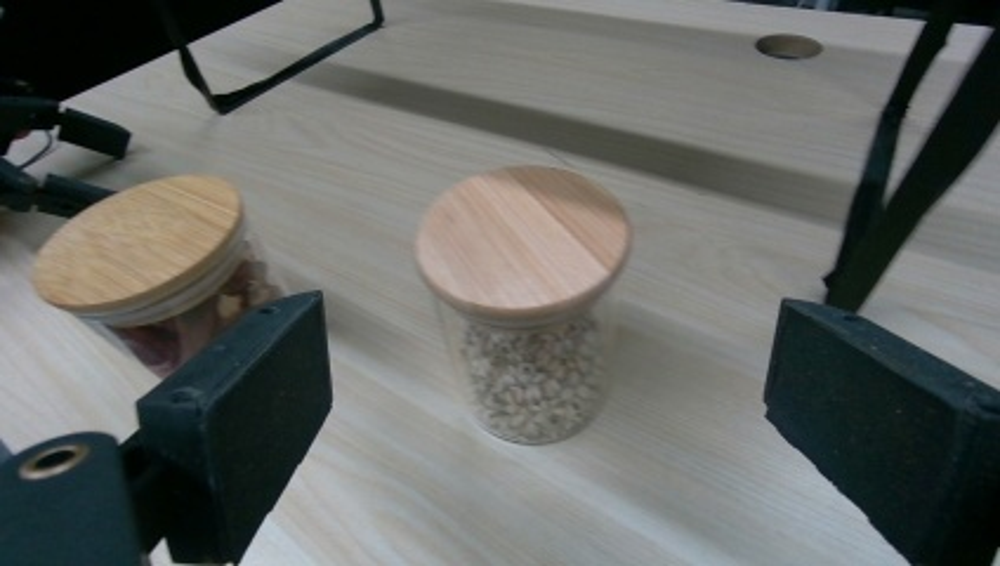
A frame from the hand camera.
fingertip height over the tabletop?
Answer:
10.4 cm
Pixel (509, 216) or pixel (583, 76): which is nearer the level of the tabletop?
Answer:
Pixel (583, 76)
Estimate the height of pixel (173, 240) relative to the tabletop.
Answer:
8.7 cm
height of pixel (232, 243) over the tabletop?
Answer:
8.3 cm
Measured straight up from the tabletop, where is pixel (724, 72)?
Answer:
0.0 cm
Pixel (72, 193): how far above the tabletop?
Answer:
3.3 cm
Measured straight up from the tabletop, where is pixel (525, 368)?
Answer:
5.4 cm
